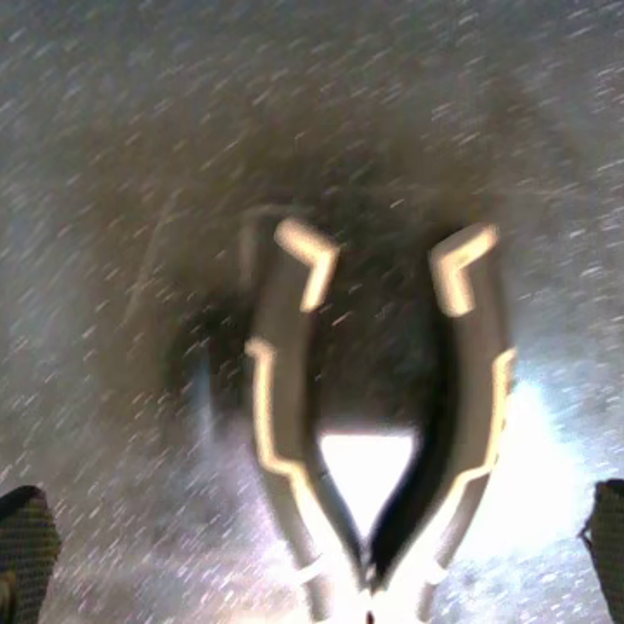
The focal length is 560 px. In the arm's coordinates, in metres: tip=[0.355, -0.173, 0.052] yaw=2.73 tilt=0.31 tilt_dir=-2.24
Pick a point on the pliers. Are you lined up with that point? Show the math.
Pliers: at (368, 583)
Where the gripper would land: (308, 459)
Error right in the image: about 0.015 m
Error up in the image: about -0.035 m
Image right, in the arm's axes = (cos(yaw), sin(yaw)) = (cos(2.73), sin(2.73)) = (-0.916, 0.400)
Image up, in the arm's axes = (-sin(yaw), cos(yaw)) = (-0.400, -0.916)
Move = error right * image right + error up * image up = 0.015 * (-0.916, 0.400) + (-0.035) * (-0.400, -0.916) = (0.000, 0.038) m
New position = tip + move = (0.355, -0.173) + (0.000, 0.038) = (0.355, -0.135) m
Length of the move = sqrt(0.000^2 + 0.038^2) = 0.038 m
Lined up (within 0.02 m)? 0.038 >= 0.02, so no
